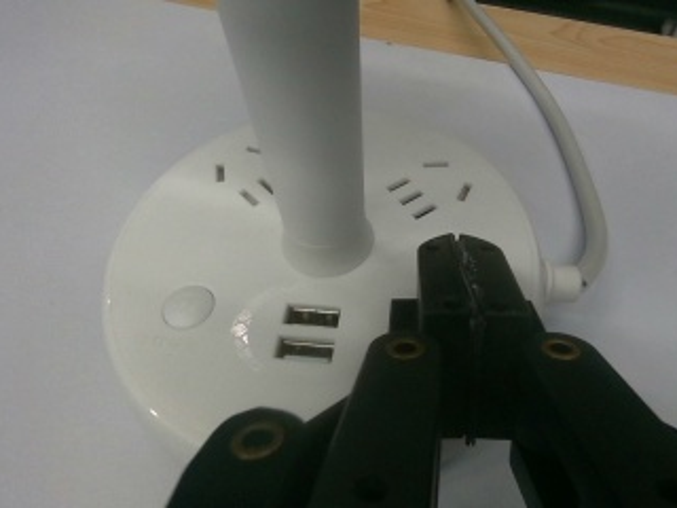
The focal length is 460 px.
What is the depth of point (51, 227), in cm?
16.2
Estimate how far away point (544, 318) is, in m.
0.151
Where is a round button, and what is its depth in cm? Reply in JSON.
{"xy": [189, 307], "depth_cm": 11.5}
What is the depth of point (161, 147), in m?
0.188
